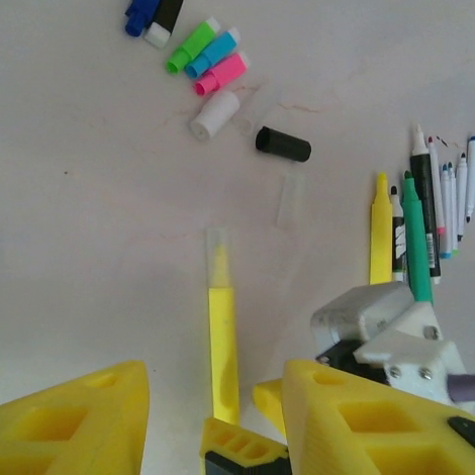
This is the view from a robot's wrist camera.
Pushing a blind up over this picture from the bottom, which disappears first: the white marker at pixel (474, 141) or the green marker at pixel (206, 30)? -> the white marker
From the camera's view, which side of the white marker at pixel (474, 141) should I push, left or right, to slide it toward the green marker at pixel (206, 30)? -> right
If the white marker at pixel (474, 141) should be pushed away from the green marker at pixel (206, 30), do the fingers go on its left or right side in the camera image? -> left
